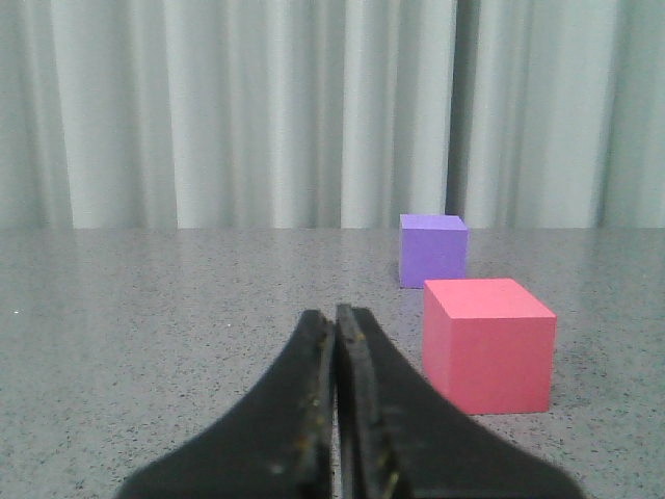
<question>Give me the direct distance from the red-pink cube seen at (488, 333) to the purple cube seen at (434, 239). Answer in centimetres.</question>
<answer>19.8</answer>
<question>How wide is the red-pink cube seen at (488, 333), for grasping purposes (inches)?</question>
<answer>3.3</answer>
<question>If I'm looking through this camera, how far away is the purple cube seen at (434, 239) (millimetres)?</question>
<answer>477</answer>
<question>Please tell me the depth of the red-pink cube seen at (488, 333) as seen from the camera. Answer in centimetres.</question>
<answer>28.5</answer>
